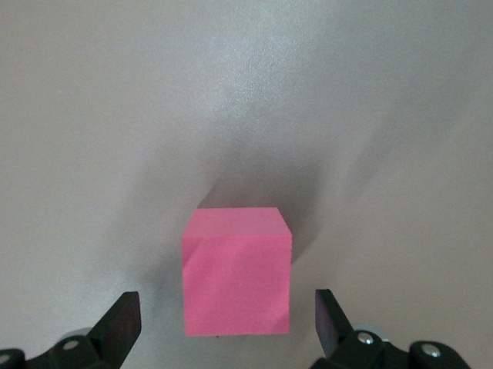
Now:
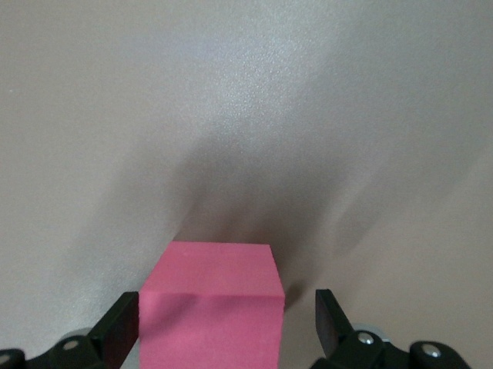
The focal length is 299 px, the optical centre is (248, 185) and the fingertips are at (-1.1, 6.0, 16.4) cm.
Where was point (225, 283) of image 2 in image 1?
[243, 230]
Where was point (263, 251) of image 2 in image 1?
[272, 212]
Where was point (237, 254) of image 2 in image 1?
[251, 214]
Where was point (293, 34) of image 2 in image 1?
[287, 32]
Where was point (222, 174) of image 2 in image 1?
[235, 150]
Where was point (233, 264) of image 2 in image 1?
[248, 220]
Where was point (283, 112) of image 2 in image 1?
[283, 96]
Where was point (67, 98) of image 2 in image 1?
[105, 95]
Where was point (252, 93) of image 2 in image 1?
[256, 82]
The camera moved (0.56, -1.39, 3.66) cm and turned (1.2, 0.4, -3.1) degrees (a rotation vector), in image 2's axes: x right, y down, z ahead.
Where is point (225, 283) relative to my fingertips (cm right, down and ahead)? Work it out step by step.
Same point in image 1: (243, 230)
Lens distortion: small
With the camera's turn undone = (243, 230) rotated by (-1.2, -0.4, 3.1) degrees = (238, 236)
Disparity in y = 236 − 283 = -47 px
Pixels from centre = 236 − 185 = 51 px
Depth = (focal length × move down − pixels from centre × move ahead) / disparity = (299 × (-1.39) − 51 × 3.66) / (-47) = (-415.61 − 186.66) / (-47) = -602.27 / (-47) = 12.8 cm
Right of the camera = (x − centre x) × depth / focal length = (225 − 248) × 12.8 / 299 = -1.0 cm
Down from the camera = (y − centre y) × depth / focal length = (283 − 185) × 12.8 / 299 = 4.2 cm
Offset = (right, down, depth) − fingertips = (-1.0, 4.2, 12.8) − (-1.1, 6.0, 16.4) = (0.1, -1.8, -3.6) cm
Is that point where the fingertips would close? no
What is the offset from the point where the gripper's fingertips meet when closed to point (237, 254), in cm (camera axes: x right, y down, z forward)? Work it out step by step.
Same point in image 1: (251, 214)
Lens distortion: small
With the camera's turn undone = (251, 214) rotated by (-1.2, -0.4, 3.1) degrees = (247, 220)
Disparity in y = 220 − 254 = -34 px
Pixels from centre = 220 − 185 = 35 px
Depth = (focal length × move down − pixels from centre × move ahead) / disparity = (299 × (-1.39) − 35 × 3.66) / (-34) = (-415.61 − 128.1) / (-34) = -543.71 / (-34) = 16.0 cm
Right of the camera = (x − centre x) × depth / focal length = (237 − 248) × 16.0 / 299 = -0.6 cm
Down from the camera = (y − centre y) × depth / focal length = (254 − 185) × 16.0 / 299 = 3.7 cm
Offset = (right, down, depth) − fingertips = (-0.6, 3.7, 16.0) − (-1.1, 6.0, 16.4) = (0.5, -2.3, -0.4) cm
Is that point where the fingertips would close? no
